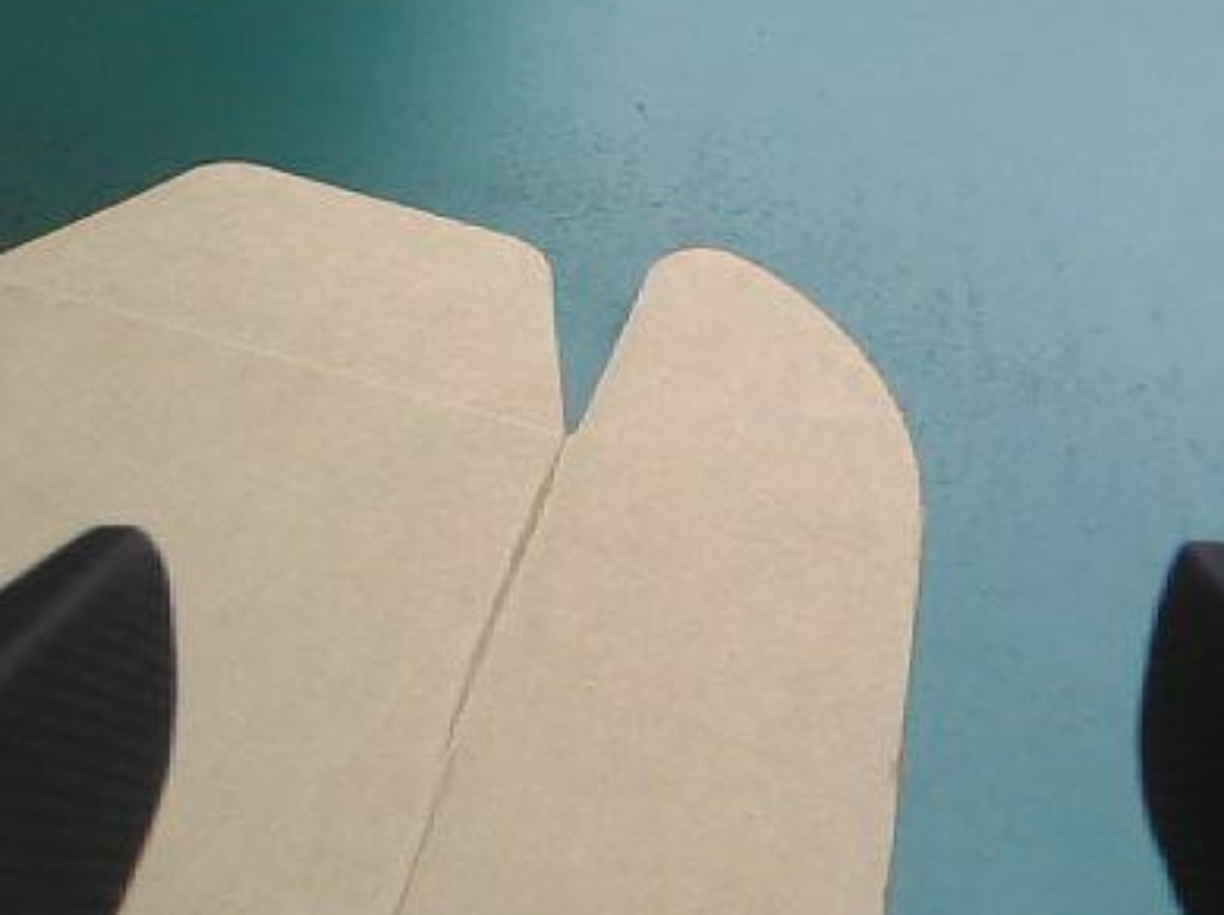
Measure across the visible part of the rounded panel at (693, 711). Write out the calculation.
Physical size ≈ 10.0 cm
Opposite edges: (488, 641), (896, 781)
Size in the image = √((896 - 488)² + (781 - 641)²) = 431 px
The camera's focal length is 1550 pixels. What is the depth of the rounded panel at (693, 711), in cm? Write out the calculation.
Depth = focal length · physical size / size in the image = 1550 · 10.0 / 431 = 36.0 cm
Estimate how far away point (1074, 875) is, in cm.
33.7
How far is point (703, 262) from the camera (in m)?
0.514
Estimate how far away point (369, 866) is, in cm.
32.1
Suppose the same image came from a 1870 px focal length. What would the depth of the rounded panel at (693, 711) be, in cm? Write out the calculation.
Depth = focal length · physical size / size in the image = 1870 · 10.0 / 431 = 43.4 cm
